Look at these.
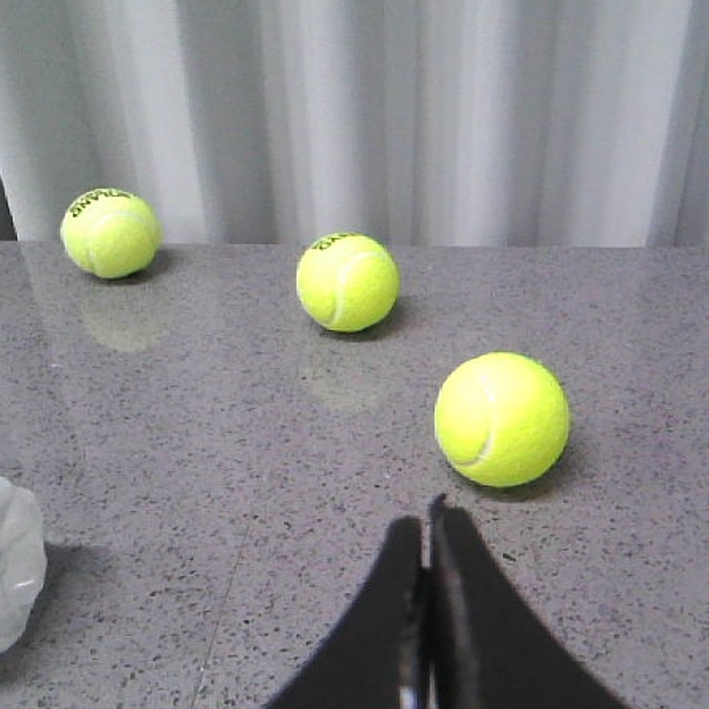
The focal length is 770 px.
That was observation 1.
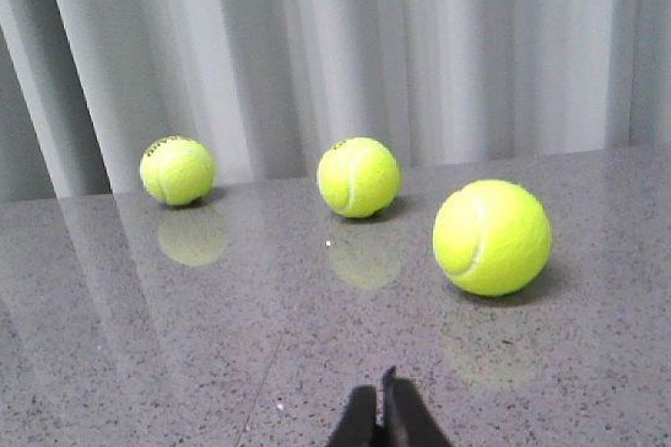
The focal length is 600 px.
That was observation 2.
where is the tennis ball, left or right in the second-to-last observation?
Right
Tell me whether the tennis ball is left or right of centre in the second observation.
Right
